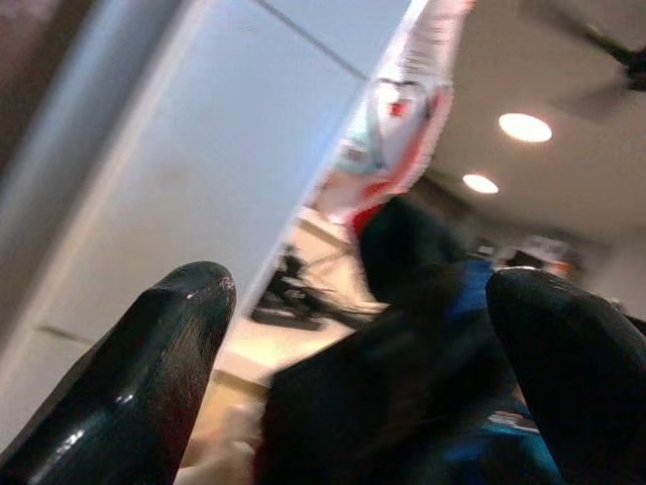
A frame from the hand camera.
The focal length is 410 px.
The camera's distance to the point at (26, 191) is greater than its distance to the point at (600, 416) by 172 mm.
Along the camera's viewing axis, the point at (235, 42) is 268 mm out.
Checking the point at (67, 248) against the point at (523, 283), the farther from the camera turns out to be the point at (67, 248).
Measured in 3D, the distance from the point at (523, 283) to the point at (235, 42) is 248 mm.
